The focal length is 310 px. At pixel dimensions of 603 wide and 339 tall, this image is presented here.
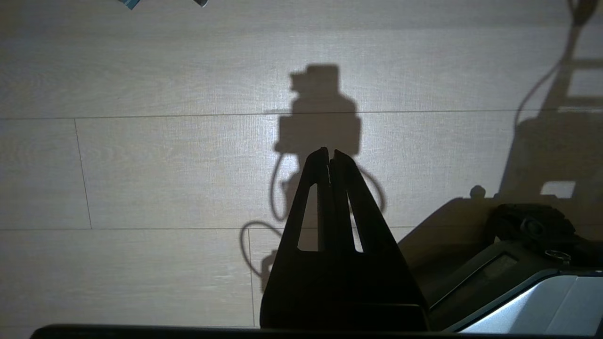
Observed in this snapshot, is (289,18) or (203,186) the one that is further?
(203,186)

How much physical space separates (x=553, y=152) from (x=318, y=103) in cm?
39.6

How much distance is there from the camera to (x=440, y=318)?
1.097ft

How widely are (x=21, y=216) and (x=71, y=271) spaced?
131mm

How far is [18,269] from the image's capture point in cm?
57.5

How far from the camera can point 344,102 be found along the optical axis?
496 millimetres

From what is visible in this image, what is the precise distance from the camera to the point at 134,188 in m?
0.532

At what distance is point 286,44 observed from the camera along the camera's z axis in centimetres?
48.1

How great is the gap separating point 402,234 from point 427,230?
0.145 feet

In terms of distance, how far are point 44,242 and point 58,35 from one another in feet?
1.202

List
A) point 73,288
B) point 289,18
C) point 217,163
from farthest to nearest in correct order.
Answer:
point 73,288
point 217,163
point 289,18

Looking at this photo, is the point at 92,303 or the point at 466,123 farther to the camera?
the point at 92,303

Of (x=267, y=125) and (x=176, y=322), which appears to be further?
(x=176, y=322)

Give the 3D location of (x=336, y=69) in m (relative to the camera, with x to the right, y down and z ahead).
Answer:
(0.053, -0.163, 0.487)

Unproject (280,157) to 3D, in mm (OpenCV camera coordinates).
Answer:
(-37, -27, 515)

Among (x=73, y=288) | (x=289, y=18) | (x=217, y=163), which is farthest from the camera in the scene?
(x=73, y=288)

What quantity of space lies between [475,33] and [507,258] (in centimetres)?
34.1

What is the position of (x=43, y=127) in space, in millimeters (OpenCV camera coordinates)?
(-440, -77, 517)

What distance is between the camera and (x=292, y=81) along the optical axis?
0.491 meters

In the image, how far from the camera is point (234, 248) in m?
0.548

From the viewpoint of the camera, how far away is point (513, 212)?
453 millimetres

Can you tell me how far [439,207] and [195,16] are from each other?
504 millimetres

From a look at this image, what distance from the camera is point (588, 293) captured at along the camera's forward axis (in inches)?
11.17
